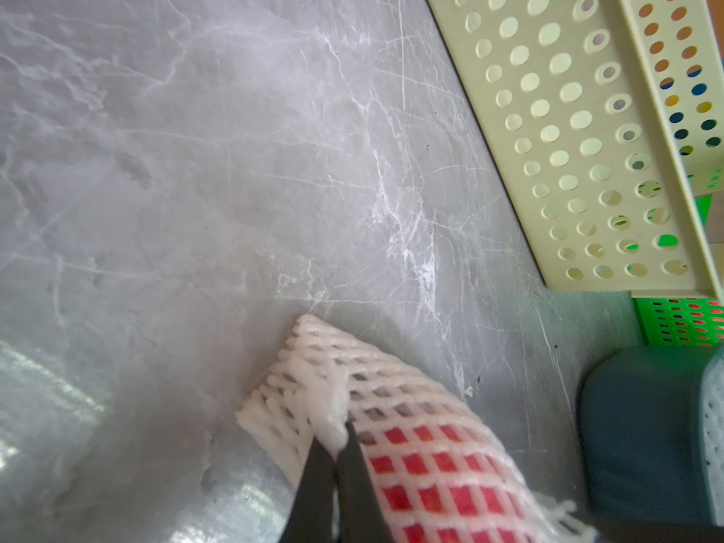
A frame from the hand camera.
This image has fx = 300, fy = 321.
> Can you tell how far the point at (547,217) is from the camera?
~21 cm
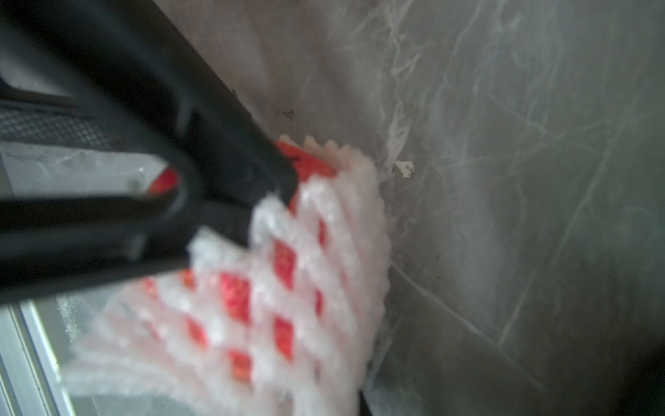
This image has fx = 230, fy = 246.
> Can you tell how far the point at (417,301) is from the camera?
~9 cm
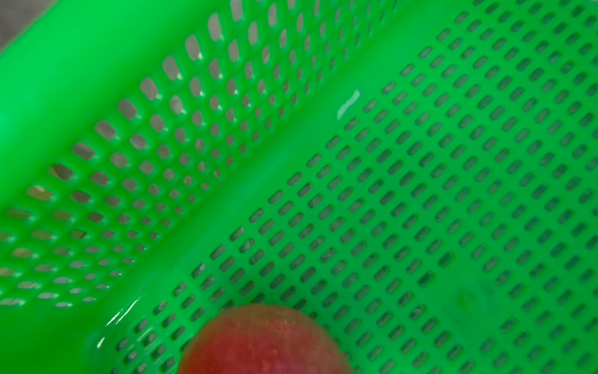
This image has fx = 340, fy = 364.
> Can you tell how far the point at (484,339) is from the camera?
~16 cm
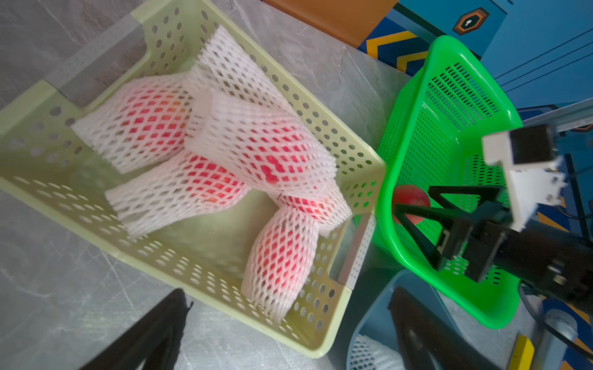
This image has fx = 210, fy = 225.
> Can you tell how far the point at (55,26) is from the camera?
~22 cm
